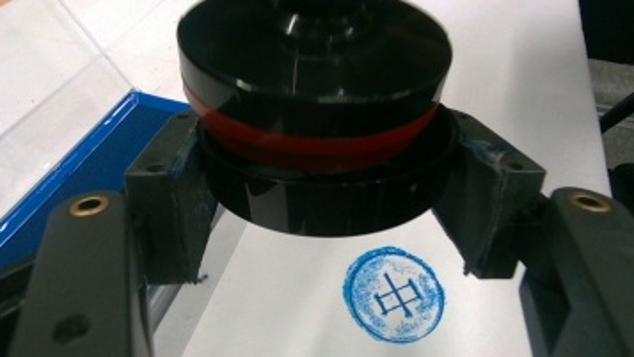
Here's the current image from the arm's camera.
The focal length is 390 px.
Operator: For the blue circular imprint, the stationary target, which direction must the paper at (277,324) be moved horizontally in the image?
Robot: right
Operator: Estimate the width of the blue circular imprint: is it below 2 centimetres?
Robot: No
